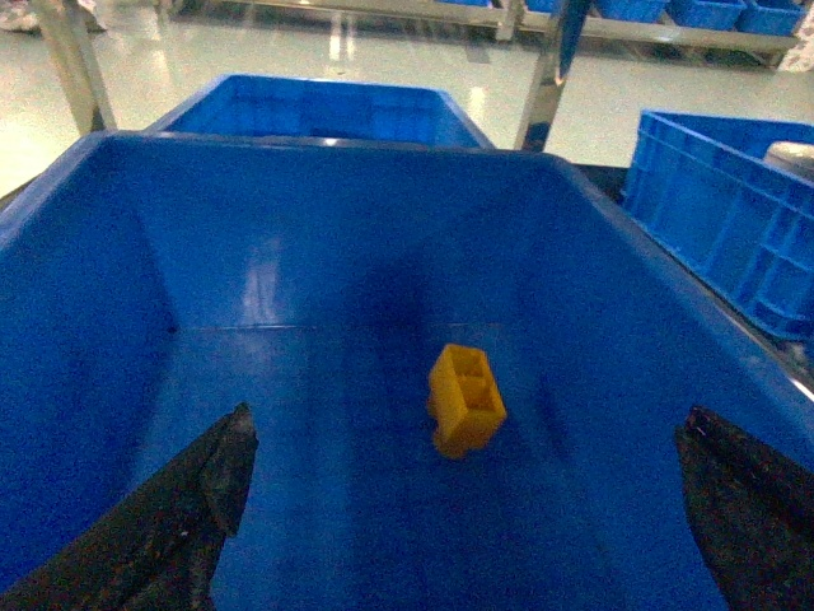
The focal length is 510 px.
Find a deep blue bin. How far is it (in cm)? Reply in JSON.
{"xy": [238, 105], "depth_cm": 76.0}
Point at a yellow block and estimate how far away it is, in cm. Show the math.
Position in the image: (464, 404)
Opposite edges: (457, 345), (473, 448)
Apparent size = √((473 − 457)² + (448 − 345)²) = 104 px
Physical size ≈ 7.3 cm
Distance from the camera = focal length × physical size / apparent size = 510 × 7.3 / 104 = 35.8 cm
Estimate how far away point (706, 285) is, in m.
0.680
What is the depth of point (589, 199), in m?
0.356
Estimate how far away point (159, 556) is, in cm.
6.6
